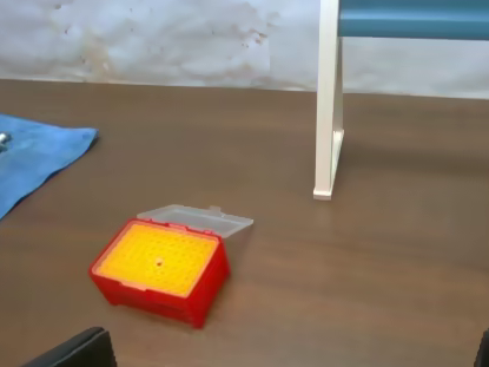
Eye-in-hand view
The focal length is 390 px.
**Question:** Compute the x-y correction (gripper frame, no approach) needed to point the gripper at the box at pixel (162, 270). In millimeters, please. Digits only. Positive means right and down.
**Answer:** [-142, 167]

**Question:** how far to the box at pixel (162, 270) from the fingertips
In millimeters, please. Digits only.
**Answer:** 330

